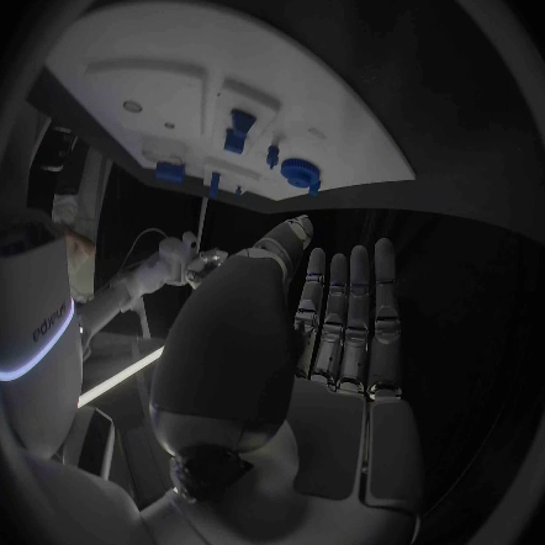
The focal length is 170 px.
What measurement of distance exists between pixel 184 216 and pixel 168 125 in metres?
1.317

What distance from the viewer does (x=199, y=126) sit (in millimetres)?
158

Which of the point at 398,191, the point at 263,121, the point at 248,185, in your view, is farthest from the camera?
the point at 248,185

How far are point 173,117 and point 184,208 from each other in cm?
132.4

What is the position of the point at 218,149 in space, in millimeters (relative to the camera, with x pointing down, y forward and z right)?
(-156, 231, -86)

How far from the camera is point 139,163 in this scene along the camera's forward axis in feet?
1.022

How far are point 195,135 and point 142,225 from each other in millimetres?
1422

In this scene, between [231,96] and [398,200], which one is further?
[398,200]

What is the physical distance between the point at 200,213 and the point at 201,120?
1301mm

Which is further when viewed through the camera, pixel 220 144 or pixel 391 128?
pixel 220 144

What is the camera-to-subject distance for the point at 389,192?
0.213 meters

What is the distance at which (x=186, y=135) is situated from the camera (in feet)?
0.579

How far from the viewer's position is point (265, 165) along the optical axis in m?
0.263

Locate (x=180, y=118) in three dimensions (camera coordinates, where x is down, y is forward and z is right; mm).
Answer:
(-139, 142, -104)

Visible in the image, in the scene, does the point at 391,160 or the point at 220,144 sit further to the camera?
the point at 220,144

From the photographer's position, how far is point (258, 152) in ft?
0.724

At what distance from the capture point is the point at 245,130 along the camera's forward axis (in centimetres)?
13.5

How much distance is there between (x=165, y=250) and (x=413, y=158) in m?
0.558

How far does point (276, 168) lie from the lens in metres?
0.260

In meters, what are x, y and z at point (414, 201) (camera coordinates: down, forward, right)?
(-0.091, 0.193, 0.220)

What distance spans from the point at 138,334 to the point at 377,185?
1.977 m

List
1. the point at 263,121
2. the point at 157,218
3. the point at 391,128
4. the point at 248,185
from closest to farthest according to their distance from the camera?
the point at 391,128 → the point at 263,121 → the point at 248,185 → the point at 157,218

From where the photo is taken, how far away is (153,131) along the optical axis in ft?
0.538
